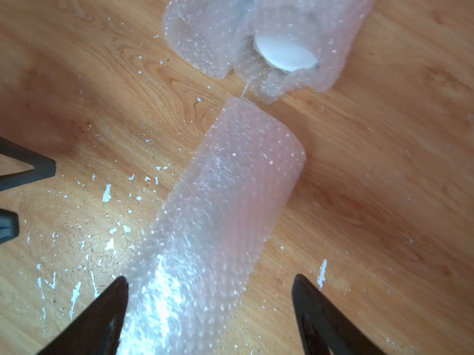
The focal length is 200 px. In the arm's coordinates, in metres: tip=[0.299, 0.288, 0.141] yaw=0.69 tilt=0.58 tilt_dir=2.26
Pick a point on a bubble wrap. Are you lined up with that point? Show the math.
Bubble wrap: pixel (210, 28)
Going straight down, the gripper lands at: (212, 236)
Offset right in the image ~ -0.004 m
Offset up in the image ~ 0.186 m
Image right, in the arm's axes = (cos(yaw), sin(yaw)) = (cos(0.69), sin(0.69)) = (0.771, 0.637)
Image up, in the arm's axes = (-sin(yaw), cos(yaw)) = (-0.637, 0.771)
Move = offset right * image right + offset up * image up = -0.004 * (0.771, 0.637) + 0.186 * (-0.637, 0.771) = (-0.122, 0.141) m
Goal = tip + move = (0.299, 0.288) + (-0.122, 0.141) = (0.177, 0.429) m
Length of the move = sqrt((-0.122)**2 + 0.141**2) = 0.186 m
Lined up (within 0.02 m)? 0.186 >= 0.02, so no
